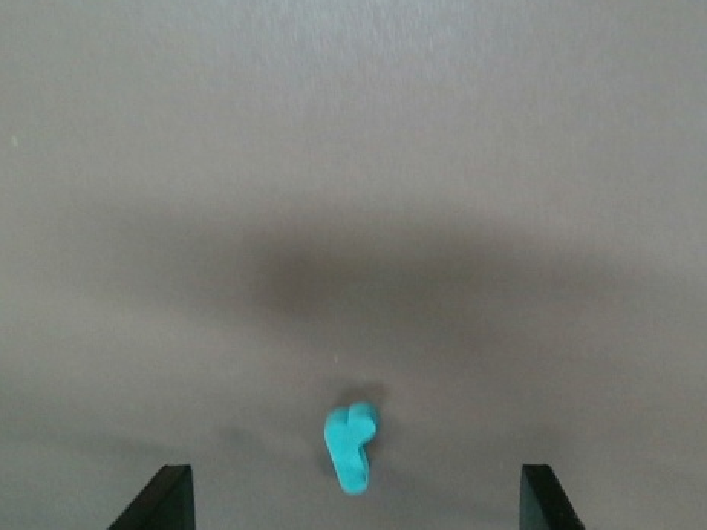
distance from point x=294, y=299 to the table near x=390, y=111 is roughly 6cm
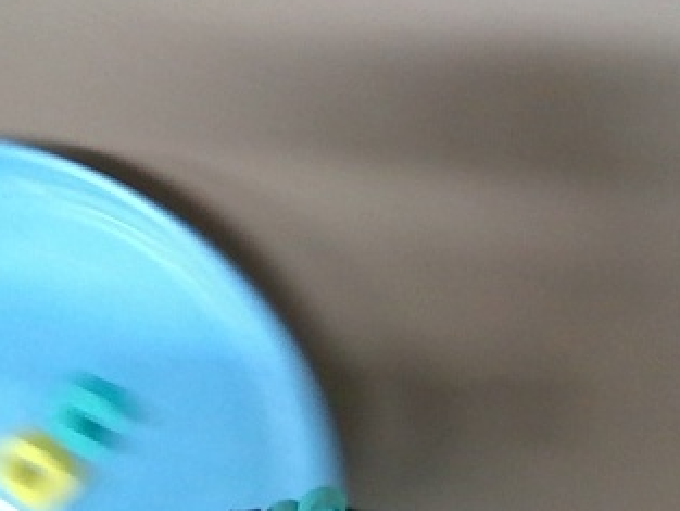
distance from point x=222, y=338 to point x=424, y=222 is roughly 7cm
